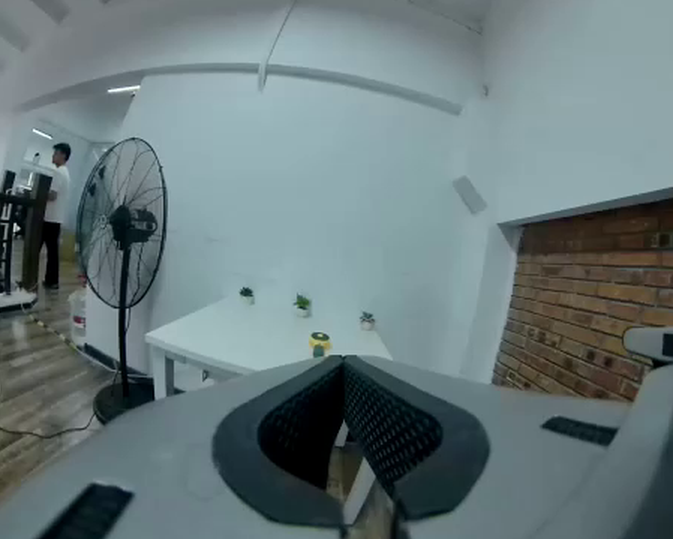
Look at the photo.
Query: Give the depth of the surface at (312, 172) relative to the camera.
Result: 1094 mm
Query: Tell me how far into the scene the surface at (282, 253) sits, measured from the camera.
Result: 1112 mm
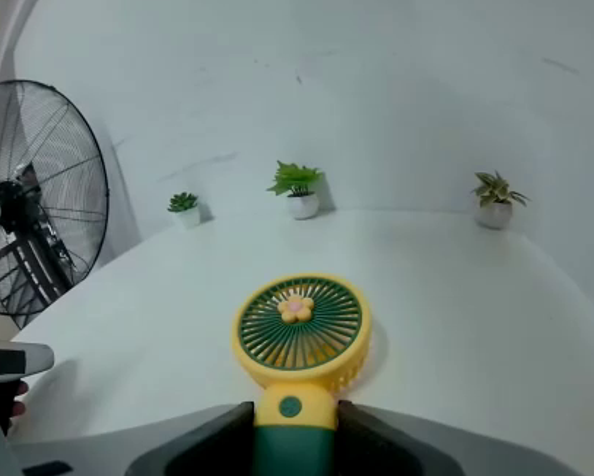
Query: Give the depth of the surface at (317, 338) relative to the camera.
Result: 99 mm
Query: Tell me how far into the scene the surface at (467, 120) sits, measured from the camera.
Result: 308 mm
